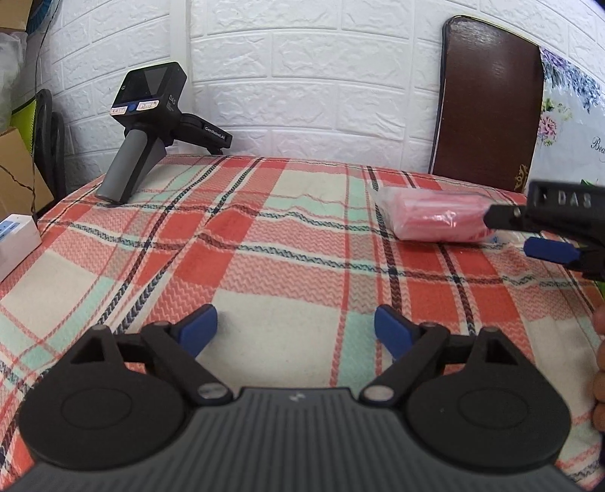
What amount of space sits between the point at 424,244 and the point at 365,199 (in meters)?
0.084

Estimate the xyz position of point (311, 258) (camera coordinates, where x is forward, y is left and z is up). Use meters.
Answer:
(0.192, -0.011, -0.010)

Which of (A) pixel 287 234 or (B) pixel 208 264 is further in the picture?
(A) pixel 287 234

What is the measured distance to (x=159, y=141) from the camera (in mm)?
311

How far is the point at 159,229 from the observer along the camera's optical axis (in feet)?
0.722

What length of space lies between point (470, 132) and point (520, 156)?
0.099m

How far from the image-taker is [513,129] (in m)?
0.294

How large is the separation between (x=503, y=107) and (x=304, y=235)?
35.1 cm

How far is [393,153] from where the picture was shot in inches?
14.81

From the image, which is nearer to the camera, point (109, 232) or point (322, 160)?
point (109, 232)

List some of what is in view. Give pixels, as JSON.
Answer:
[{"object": "white box", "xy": [15, 238]}]

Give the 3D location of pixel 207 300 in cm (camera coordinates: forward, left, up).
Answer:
(15.5, 5.0, -3.3)

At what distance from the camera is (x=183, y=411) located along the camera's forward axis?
0.051m

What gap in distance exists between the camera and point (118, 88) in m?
0.367

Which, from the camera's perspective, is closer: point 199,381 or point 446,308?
point 199,381

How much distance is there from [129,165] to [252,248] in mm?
190

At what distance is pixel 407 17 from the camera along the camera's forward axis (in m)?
0.263

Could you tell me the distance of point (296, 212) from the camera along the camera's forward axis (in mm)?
243
